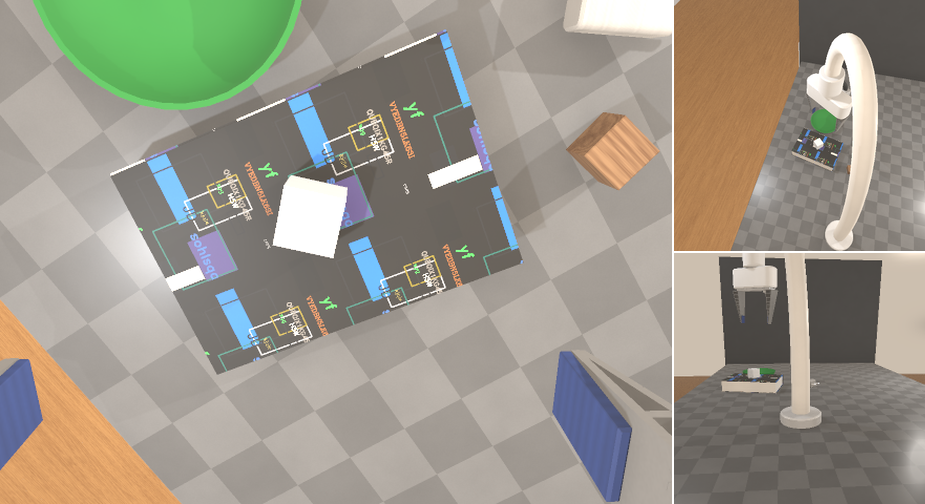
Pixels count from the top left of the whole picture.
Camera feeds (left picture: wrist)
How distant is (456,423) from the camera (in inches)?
13.65

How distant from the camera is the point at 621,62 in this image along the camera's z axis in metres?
0.279

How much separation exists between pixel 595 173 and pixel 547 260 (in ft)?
0.186

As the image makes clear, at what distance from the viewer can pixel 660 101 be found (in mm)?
284

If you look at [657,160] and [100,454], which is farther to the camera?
[100,454]

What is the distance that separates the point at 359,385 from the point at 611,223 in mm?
175

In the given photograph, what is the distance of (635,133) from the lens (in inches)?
10.41

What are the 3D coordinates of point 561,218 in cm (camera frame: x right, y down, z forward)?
(12.6, -1.9, 30.5)

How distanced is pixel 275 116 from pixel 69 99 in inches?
4.72

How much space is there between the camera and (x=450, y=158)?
0.263 meters

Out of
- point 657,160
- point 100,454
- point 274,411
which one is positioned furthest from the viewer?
point 100,454

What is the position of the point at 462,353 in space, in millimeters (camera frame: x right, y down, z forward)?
(77, 61, 332)

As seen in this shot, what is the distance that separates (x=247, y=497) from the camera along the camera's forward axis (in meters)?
0.370

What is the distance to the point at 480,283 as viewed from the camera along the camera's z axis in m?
0.318

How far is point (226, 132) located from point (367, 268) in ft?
0.315

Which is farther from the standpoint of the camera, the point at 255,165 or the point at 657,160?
the point at 657,160

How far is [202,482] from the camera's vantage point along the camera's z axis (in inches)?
14.46
